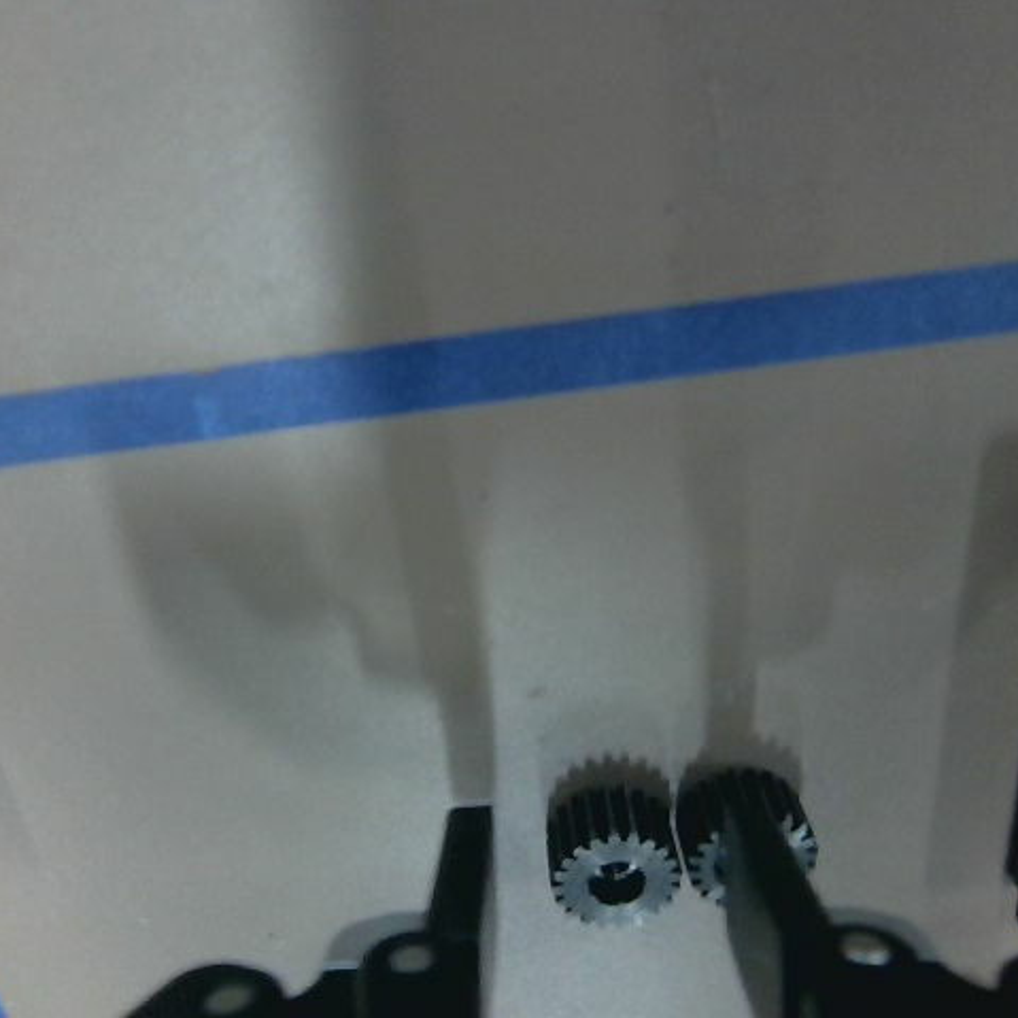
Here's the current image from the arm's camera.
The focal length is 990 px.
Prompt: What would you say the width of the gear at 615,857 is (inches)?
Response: about 0.8 inches

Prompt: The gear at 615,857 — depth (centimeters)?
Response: about 15.7 centimeters

